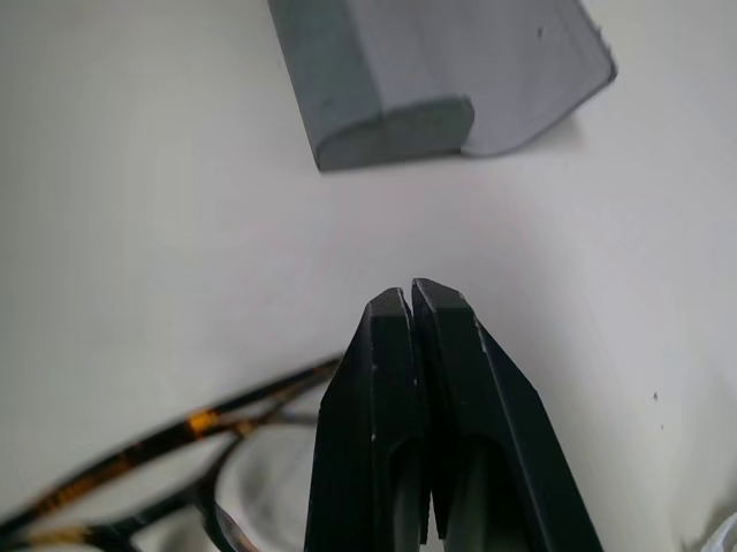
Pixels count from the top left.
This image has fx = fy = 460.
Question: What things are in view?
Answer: A grey object with a flat angled part, a pair of dark and amber patterned glasses, part of something whitish at the lower right edge, and the black gripper fingers, over a white surface.

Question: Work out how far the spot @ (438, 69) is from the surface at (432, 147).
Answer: 4cm

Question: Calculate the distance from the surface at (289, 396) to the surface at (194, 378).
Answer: 3cm

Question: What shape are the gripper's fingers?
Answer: Long, tapering to narrow tips

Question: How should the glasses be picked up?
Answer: Grip them gently by the frame and avoid touching or scratching the lenses.

